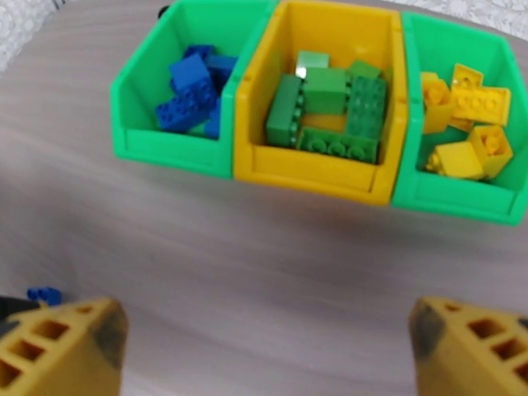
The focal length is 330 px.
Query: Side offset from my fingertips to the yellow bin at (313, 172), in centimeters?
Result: 2.9 cm to the right, approximately.
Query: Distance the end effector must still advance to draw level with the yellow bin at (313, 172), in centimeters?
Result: That'd be 15.0 cm.
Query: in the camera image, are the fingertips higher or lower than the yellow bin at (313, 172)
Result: In the camera image, the fingertips appear lower than the yellow bin at (313, 172).
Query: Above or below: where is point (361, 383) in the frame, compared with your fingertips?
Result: Point (361, 383) appears below the fingertips in the frame.
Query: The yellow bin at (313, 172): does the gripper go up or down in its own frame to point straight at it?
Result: Move the gripper down.
